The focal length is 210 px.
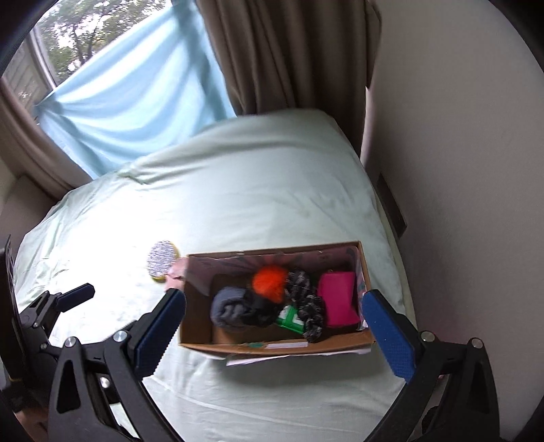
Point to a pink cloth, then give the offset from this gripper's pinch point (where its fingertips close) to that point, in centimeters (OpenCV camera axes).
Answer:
[175,272], offset (-22.7, 5.8, 31.5)

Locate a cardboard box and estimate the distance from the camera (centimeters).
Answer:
[272,345], 30.3 centimeters

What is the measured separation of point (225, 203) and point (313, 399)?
49.6cm

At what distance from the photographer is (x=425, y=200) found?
0.46 metres

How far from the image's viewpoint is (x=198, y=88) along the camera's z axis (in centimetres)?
74.4

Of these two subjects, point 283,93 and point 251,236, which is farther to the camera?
point 283,93

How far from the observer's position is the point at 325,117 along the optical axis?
2.083 feet

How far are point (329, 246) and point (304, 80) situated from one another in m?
0.64

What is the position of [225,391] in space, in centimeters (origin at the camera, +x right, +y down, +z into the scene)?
(-9.3, 31.1, 31.3)

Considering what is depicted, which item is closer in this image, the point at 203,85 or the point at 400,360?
the point at 400,360

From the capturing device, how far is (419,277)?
535 millimetres

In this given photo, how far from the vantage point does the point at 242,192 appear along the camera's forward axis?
0.54m

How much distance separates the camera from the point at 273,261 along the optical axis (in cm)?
36.2

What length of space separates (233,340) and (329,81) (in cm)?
85.4

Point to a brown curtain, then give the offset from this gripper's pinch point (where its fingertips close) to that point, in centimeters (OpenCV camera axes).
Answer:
(288,53), offset (5.3, -64.4, 39.7)

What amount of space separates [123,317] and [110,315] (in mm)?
66

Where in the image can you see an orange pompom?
[271,280]

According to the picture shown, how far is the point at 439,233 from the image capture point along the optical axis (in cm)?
41.6

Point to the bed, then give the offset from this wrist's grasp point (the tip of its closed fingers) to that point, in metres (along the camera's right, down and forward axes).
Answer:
(237, 190), offset (-0.096, -0.145, 0.423)

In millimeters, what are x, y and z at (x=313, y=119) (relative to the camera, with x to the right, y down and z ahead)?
(135, -377, 628)

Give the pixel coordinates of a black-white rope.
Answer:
(306,305)

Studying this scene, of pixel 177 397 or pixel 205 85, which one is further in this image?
pixel 205 85

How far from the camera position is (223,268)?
1.292 feet
